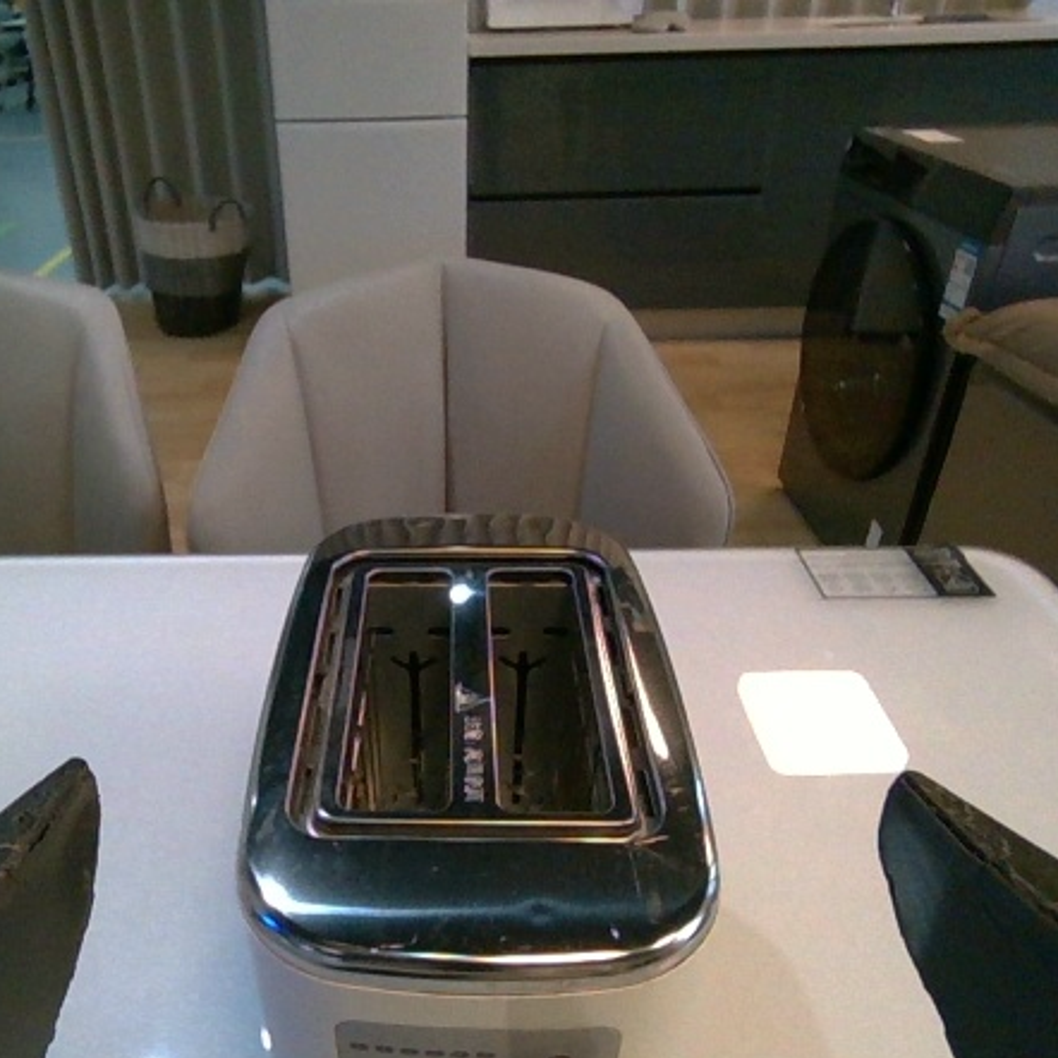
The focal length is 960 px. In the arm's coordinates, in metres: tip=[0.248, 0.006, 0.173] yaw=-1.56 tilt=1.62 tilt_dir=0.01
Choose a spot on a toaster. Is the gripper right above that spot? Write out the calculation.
Toaster: at (482, 862)
Spot straight below the gripper: below the image
Gap right in the image ≈ 0.009 m
Gap up in the image ≈ 0.132 m
Image right, in the arm's axes = (cos(yaw), sin(yaw)) = (cos(-1.56), sin(-1.56)) = (0.011, -1.000)
Image up, in the arm's axes = (-sin(yaw), cos(yaw)) = (1.000, 0.011)
Move = gap right × image right + gap up × image up = 0.009 × (0.011, -1.000) + 0.132 × (1.000, 0.011) = (0.132, -0.008) m
Goal = tip + move = (0.248, 0.006) + (0.132, -0.008) = (0.380, -0.002) m
Length of the move = √(0.132² + (-0.008)²) = 0.132 m
Lined up (within 0.02 m)? 0.132 ≥ 0.02, so no
